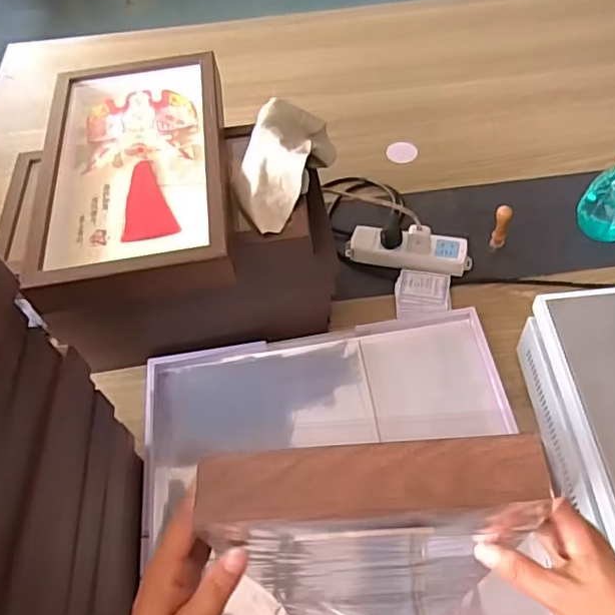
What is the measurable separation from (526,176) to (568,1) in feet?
2.127

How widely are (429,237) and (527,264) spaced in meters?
0.196

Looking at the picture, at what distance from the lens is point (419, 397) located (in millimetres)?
710

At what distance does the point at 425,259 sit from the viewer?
816 millimetres

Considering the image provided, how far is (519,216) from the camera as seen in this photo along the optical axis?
2.884 feet

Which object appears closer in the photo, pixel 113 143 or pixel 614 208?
pixel 113 143

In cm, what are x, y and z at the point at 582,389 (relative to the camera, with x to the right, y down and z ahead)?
(28.6, 8.5, 57.0)

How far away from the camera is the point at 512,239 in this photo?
886 mm

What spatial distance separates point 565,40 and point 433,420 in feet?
3.142

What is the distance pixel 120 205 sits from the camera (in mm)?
648

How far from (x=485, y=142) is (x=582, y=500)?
0.652 meters

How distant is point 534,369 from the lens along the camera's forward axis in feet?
2.212

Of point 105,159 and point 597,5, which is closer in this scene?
point 105,159

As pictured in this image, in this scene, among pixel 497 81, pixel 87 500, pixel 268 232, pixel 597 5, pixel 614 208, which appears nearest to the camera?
pixel 87 500

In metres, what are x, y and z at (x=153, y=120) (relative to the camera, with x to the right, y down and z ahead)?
(-0.185, -0.226, 0.702)

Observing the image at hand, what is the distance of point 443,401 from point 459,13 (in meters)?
1.013

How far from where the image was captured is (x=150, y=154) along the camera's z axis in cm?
67.3

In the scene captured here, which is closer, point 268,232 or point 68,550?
point 68,550

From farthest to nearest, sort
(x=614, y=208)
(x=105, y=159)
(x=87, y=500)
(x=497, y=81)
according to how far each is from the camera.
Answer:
1. (x=497, y=81)
2. (x=614, y=208)
3. (x=105, y=159)
4. (x=87, y=500)

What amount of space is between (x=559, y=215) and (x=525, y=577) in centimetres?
66.7

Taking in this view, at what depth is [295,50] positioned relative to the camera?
1.272 metres

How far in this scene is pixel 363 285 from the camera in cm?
86.8

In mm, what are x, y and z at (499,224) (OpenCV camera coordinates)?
(279, -120, 807)
